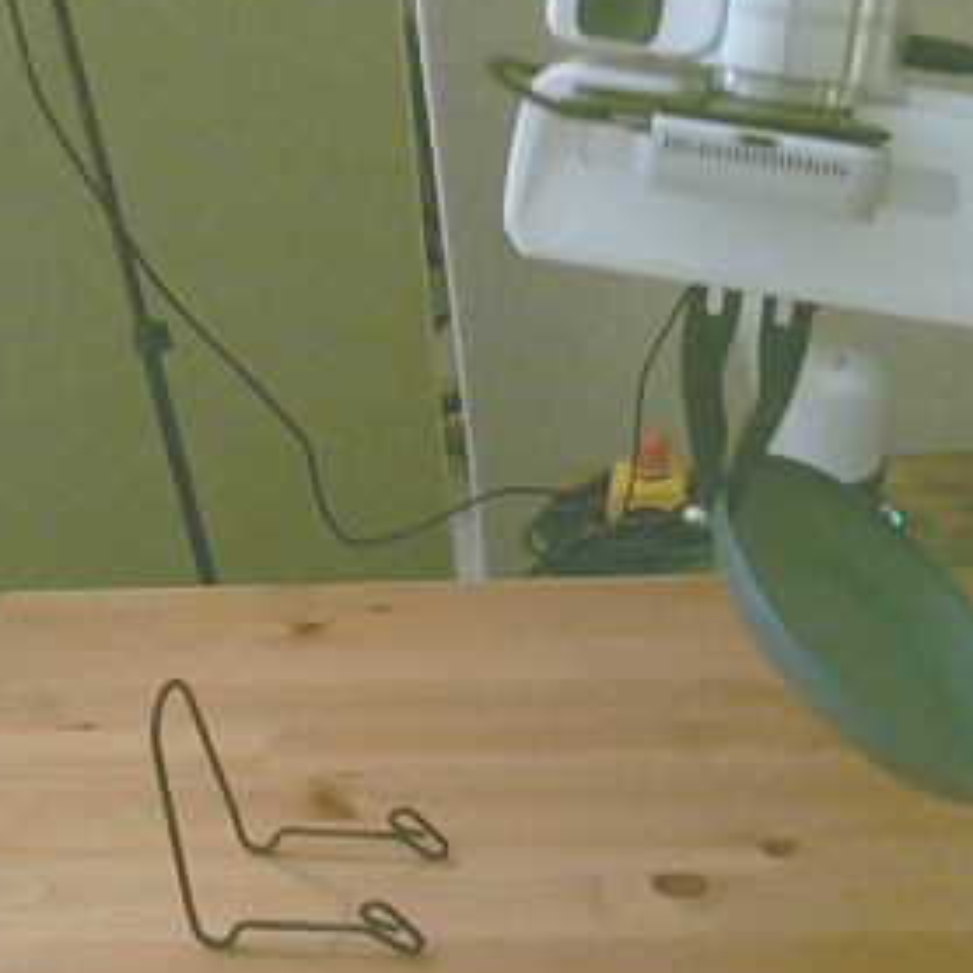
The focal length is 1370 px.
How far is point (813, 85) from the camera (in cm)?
47.6
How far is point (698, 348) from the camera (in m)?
0.544
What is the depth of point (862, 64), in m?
0.465
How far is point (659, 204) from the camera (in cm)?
51.4
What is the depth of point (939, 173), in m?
0.491
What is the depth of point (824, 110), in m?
0.480
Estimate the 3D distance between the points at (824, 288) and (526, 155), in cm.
12.2
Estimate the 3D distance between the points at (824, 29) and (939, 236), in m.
0.086
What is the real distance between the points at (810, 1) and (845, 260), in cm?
9.2
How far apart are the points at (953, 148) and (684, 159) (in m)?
0.097
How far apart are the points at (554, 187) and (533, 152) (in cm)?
1.5
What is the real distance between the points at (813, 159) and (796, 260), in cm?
3.6
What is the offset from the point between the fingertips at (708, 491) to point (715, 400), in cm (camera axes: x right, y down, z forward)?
0.1, -3.2, -3.1
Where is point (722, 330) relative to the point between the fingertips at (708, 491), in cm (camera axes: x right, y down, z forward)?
0.2, -5.7, -4.6
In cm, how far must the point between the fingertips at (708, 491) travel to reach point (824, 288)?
10.3
